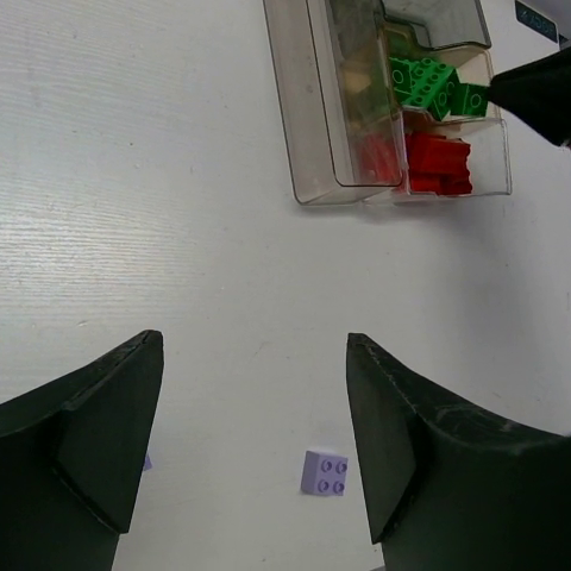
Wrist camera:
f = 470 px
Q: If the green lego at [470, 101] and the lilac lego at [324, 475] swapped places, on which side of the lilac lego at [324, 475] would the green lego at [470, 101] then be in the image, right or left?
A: Left
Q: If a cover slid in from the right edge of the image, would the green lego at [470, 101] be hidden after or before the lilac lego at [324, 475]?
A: Before
